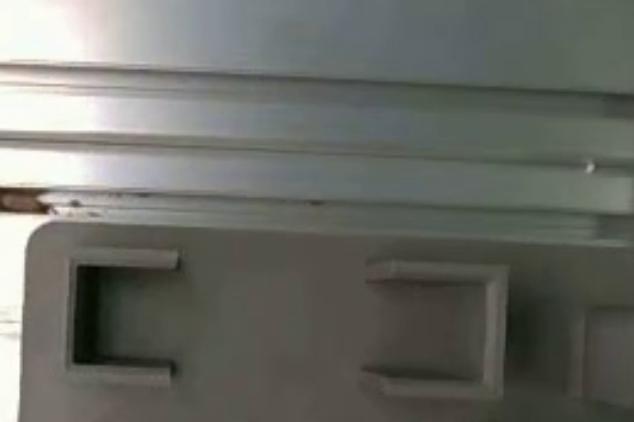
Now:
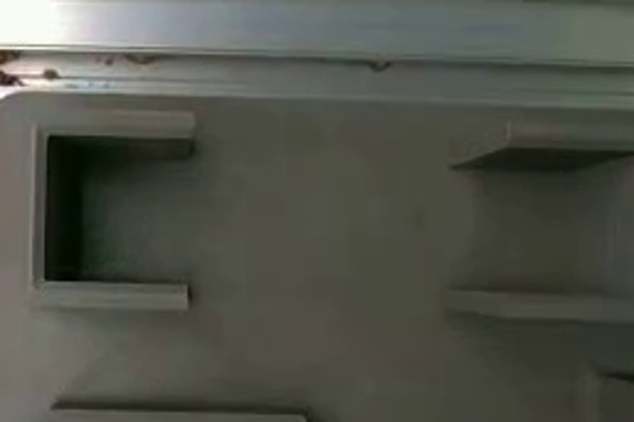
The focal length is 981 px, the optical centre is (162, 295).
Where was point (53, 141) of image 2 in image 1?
[81, 268]
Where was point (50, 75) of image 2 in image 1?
[75, 204]
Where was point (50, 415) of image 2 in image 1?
out of view
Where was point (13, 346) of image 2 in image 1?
[45, 405]
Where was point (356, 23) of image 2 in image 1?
[299, 173]
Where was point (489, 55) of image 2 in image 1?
[396, 198]
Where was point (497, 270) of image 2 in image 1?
[398, 356]
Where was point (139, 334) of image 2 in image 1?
[137, 398]
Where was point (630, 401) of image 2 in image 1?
out of view
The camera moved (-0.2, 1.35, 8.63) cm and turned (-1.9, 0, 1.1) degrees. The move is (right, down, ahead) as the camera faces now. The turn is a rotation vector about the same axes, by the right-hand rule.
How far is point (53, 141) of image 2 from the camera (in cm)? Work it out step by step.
Match in image 1: (81, 268)
Lens distortion: small
Without the rotation = (81, 268) rotated by (1.9, 0, -1.1) degrees = (80, 237)
Parallax in y = 237 − 141 = 96 px
Pixels from centre = 237 − 295 = -58 px
Depth = (focal length × move down − pixels from centre × move ahead) ÷ parallax = (981 × 1.35 − (-58) × 8.63) ÷ 96 = (1324.35 − (-500.54)) ÷ 96 = 1824.89 ÷ 96 = 19.0 cm
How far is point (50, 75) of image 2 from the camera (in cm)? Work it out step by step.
Match in image 1: (75, 204)
Lens distortion: small
Without the rotation = (75, 204) rotated by (1.9, 0, -1.1) degrees = (73, 173)
Parallax in y = 173 − 75 = 98 px
Pixels from centre = 173 − 295 = -122 px
Depth = (focal length × move down − pixels from centre × move ahead) ÷ parallax = (981 × 1.35 − (-122) × 8.63) ÷ 98 = (1324.35 − (-1052.86)) ÷ 98 = 2377.21 ÷ 98 = 24.3 cm
